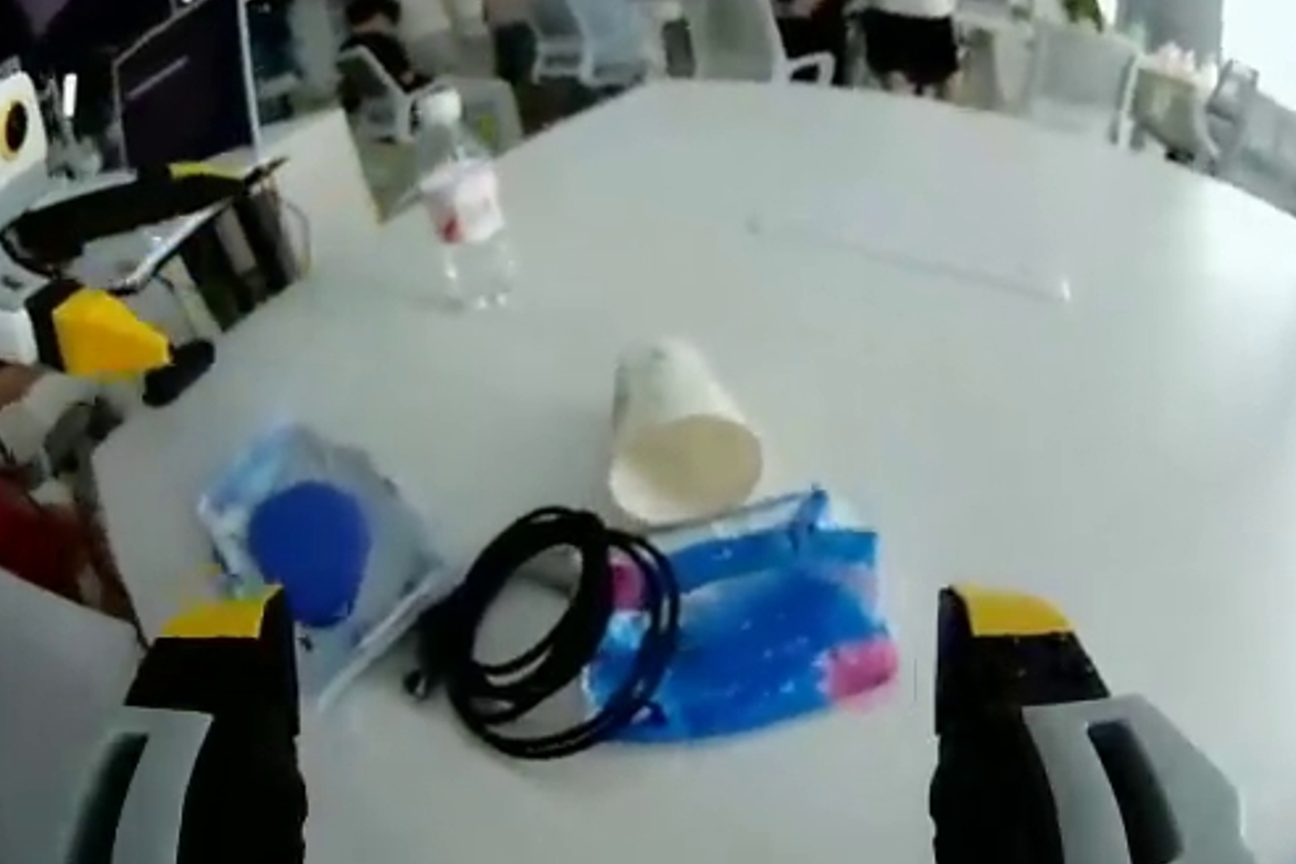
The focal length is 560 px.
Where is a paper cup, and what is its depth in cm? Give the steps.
Location: (686, 449)
Edge pixels: (615, 433), (754, 433)
Span in the image = 754 − 615 = 139 px
Real span ≈ 6.1 cm
Depth = focal length × real span ÷ span in the image = 560 × 6.1 ÷ 139 = 24.6 cm
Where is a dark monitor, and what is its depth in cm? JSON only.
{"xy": [183, 80], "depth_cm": 49.9}
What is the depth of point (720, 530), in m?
0.253
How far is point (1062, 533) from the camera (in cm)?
20.3
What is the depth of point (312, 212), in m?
1.768
